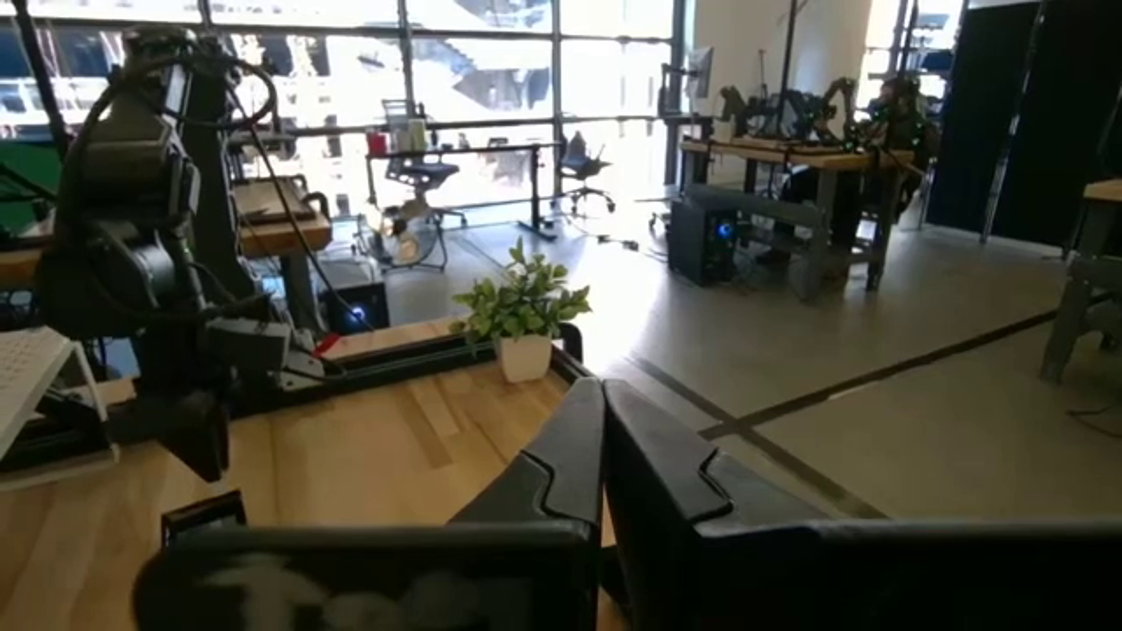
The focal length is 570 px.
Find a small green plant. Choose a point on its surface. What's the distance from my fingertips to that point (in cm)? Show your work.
Where the fingertips would meet: at (613, 408), depth: about 10.9 cm
Small green plant: at (523, 307), depth: about 68.8 cm
Ahead = object depth - fingertip depth = 68.8 - 10.9 = 57.9 cm
Right of the fingertips: about -5.2 cm
Down from the fingertips: about -2.3 cm
Total distance = sqrt(ahead^2 + right^2 + down^2) = sqrt(57.9^2 + (-5.2)^2 + (-2.3)^2) = 58.2 cm
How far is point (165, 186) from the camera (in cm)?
41.6
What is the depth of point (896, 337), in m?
2.913
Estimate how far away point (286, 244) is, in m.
1.604
